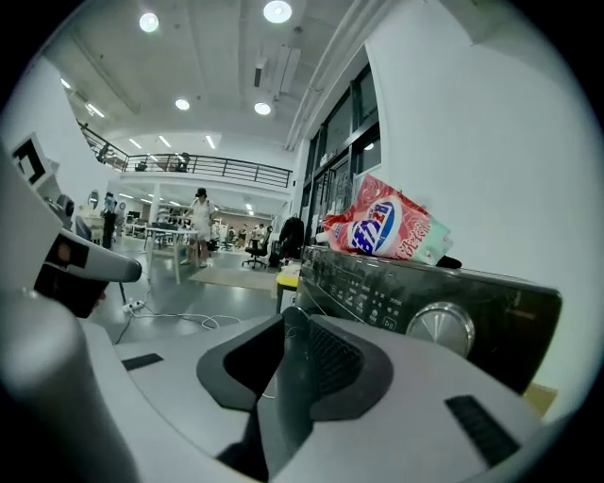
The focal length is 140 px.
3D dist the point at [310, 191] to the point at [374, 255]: 155.1 inches
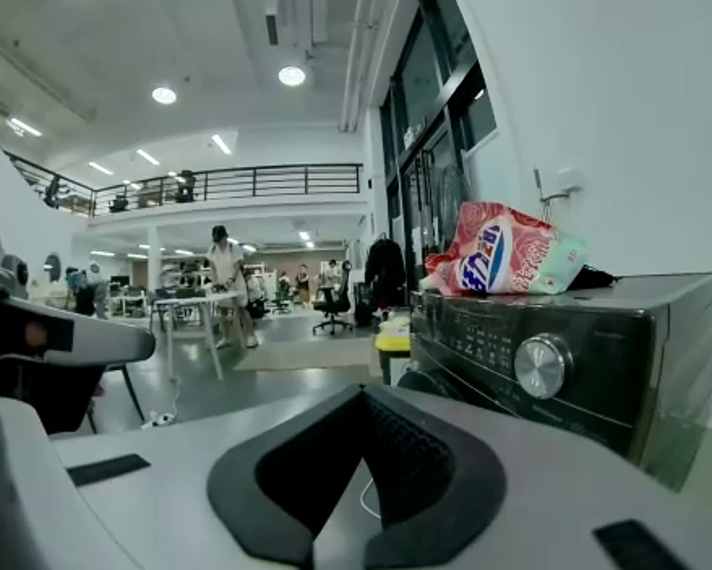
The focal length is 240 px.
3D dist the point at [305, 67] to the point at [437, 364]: 226.9 inches
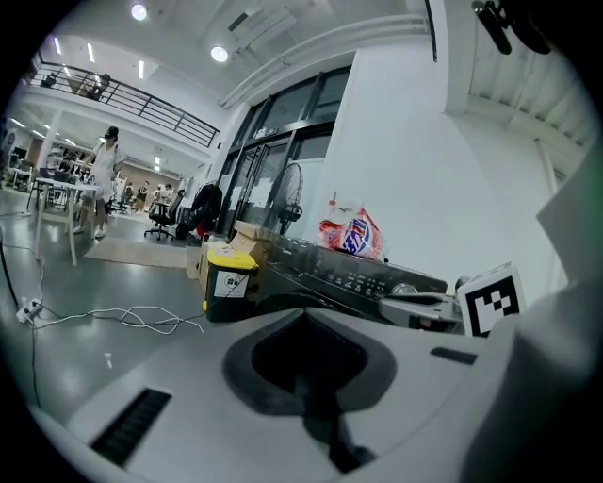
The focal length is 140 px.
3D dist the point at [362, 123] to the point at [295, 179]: 46.0 inches
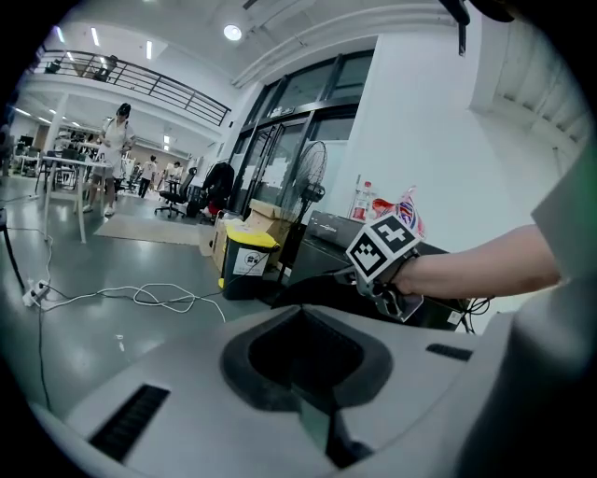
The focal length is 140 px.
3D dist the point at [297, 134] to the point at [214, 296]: 104.2 inches
